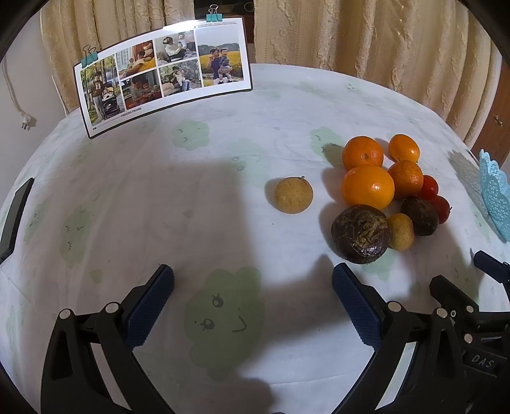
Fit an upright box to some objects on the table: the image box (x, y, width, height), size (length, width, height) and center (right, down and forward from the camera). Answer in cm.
- round yellow-brown fruit: [274, 176, 39, 38]; [2.5, 1.9, 2.1]; [2.6, -0.6, 13.6] cm

